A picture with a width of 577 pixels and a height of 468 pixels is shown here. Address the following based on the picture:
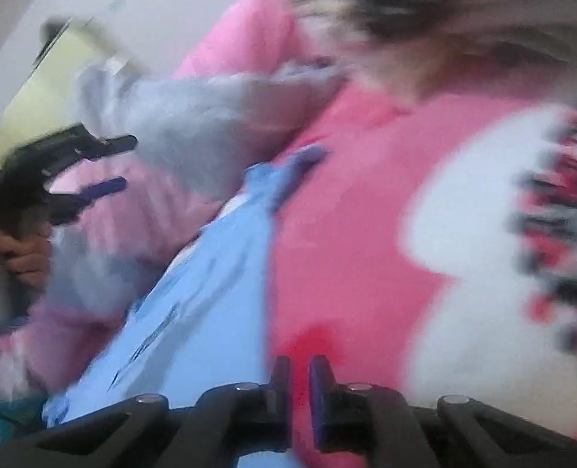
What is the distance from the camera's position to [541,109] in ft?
0.591

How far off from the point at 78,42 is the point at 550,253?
263.7cm

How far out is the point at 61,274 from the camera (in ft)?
2.279

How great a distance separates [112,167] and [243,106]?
25.6cm

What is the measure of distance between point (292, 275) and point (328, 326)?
8.3cm

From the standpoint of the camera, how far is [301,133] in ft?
2.392

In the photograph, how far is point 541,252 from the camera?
13.3cm

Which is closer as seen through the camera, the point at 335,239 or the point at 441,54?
the point at 335,239

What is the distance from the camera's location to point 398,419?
79 millimetres

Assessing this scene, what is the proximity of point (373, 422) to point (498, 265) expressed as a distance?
0.299 feet

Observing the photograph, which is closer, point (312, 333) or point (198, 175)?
point (312, 333)

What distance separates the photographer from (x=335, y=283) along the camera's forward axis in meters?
0.228

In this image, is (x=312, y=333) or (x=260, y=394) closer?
(x=260, y=394)

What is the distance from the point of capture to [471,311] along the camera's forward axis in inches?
5.59

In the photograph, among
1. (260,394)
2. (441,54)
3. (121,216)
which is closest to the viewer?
(260,394)

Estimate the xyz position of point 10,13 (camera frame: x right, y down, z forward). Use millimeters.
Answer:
(-1949, -1612, 2389)

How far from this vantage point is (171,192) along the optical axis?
0.747 m

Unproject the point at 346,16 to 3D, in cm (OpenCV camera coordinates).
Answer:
(4.5, -17.6, 32.2)

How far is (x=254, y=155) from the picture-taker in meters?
0.739

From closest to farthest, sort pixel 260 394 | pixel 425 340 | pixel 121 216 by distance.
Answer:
pixel 260 394 < pixel 425 340 < pixel 121 216

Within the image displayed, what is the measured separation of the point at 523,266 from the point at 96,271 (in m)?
0.712

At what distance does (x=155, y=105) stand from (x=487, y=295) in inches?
28.22

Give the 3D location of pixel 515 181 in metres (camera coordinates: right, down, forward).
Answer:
(0.092, -0.023, 0.163)
